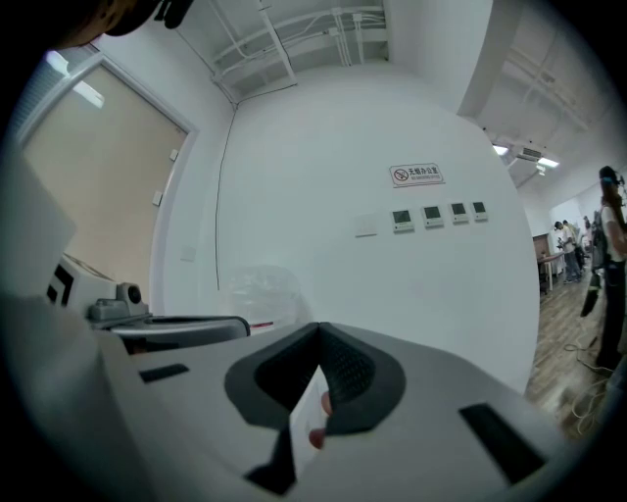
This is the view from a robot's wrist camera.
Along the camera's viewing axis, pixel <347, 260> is 57 centimeters out.
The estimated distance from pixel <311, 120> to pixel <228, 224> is 83 centimeters.
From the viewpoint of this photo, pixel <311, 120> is 77 centimeters away.
